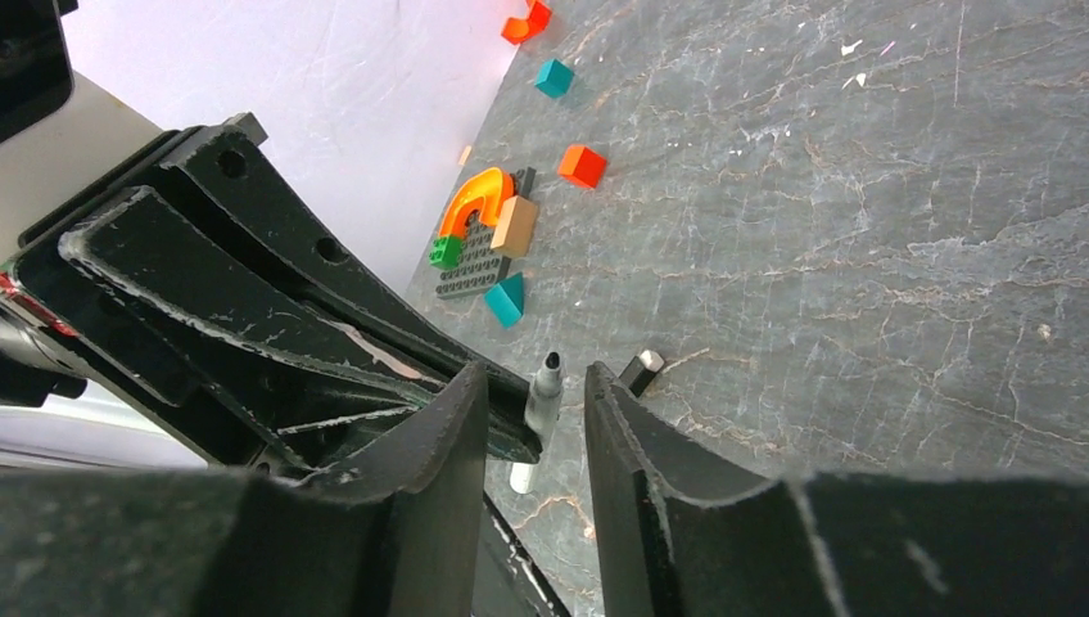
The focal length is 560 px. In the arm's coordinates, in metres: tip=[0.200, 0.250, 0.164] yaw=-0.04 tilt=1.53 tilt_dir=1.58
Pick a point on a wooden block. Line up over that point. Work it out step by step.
Wooden block: pixel (511, 237)
Going straight down, the gripper lands at: (825, 486)
Offset right in the picture ≈ -0.199 m
Offset up in the picture ≈ 0.268 m
Picture right, in the arm's axes = (cos(yaw), sin(yaw)) = (cos(-0.04), sin(-0.04)) = (0.999, -0.040)
Picture up, in the arm's axes = (-sin(yaw), cos(yaw)) = (0.040, 0.999)
Move = offset right · picture right + offset up · picture up = -0.199 · (0.999, -0.040) + 0.268 · (0.040, 0.999) = (-0.188, 0.276) m
Target = tip + move = (0.200, 0.250) + (-0.188, 0.276) = (0.012, 0.526) m
Distance to move = √((-0.188)² + 0.276²) = 0.334 m
Lined up to begin with (within 0.02 m)? 0.334 ≥ 0.02, so no
